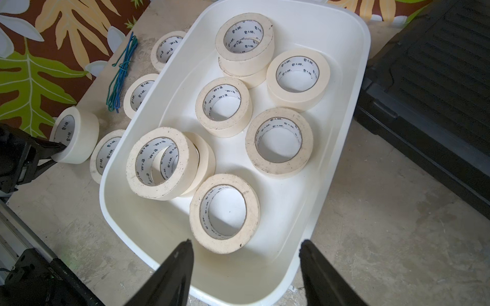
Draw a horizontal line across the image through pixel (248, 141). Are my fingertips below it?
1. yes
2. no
1.
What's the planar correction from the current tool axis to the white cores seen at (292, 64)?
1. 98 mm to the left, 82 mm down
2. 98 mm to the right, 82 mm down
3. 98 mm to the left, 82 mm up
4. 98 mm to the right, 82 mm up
4.
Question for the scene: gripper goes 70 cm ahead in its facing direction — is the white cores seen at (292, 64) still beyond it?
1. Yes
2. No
2.
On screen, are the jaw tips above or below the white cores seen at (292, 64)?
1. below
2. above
1.
